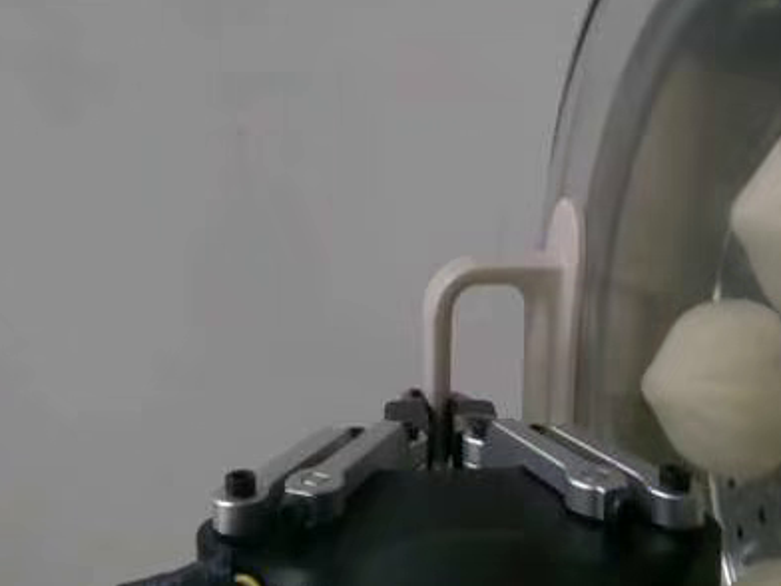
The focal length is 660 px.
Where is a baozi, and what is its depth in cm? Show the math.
Location: (722, 383)
Edges: (705, 304), (736, 476)
Size in pixels = √((736 - 705)² + (476 - 304)²) = 175 px
True size ≈ 7.2 cm
Depth = focal length · true size / size in pixels = 660 · 7.2 / 175 = 27.2 cm
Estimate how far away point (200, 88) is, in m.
0.536
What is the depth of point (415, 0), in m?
0.520
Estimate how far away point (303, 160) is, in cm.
53.5
